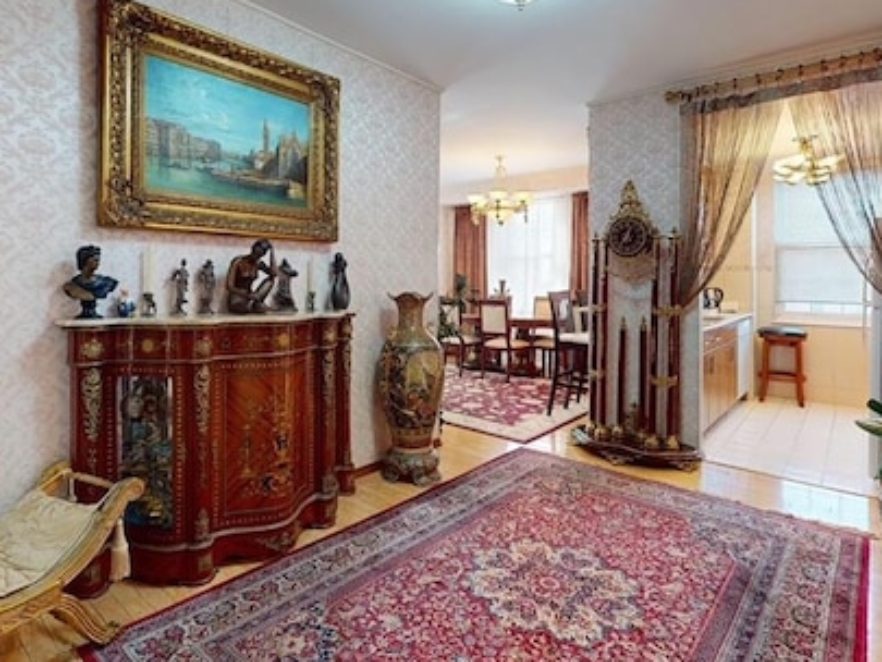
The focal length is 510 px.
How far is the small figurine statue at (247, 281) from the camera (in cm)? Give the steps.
Endpoints: (259, 238), (257, 313)
Actual size ≈ 38.2 cm
Size in the image = √((259 − 257)² + (313 − 238)²) = 75 px
Depth = focal length × actual size ÷ size in the image = 510 × 38.2 ÷ 75 = 259.8 cm
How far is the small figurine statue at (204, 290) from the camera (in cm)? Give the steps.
Endpoints: (206, 260), (205, 315)
Actual size ≈ 28.2 cm
Size in the image = √((206 − 205)² + (315 − 260)²) = 55 px
Depth = focal length × actual size ÷ size in the image = 510 × 28.2 ÷ 55 = 261.5 cm
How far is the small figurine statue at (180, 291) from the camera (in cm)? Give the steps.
Endpoints: (181, 259), (181, 316)
Actual size ≈ 28.3 cm
Size in the image = 316 − 259 = 57 px
Depth = focal length × actual size ÷ size in the image = 510 × 28.3 ÷ 57 = 253.2 cm
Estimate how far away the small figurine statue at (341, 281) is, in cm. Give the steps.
Endpoints: (340, 252), (340, 311)
Actual size ≈ 36.1 cm
Size in the image = 311 − 252 = 59 px
Depth = focal length × actual size ÷ size in the image = 510 × 36.1 ÷ 59 = 312.1 cm
